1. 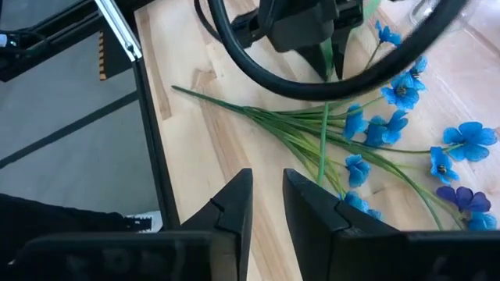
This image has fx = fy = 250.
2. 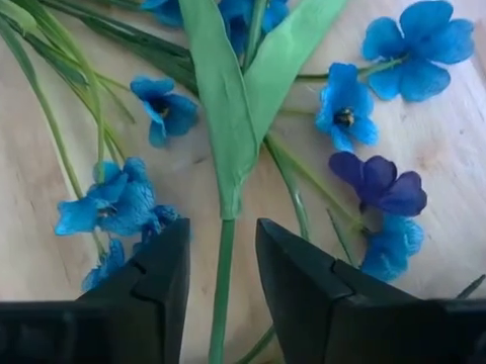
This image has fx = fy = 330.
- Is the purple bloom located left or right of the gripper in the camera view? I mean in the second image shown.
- Right
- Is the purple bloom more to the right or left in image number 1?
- Right
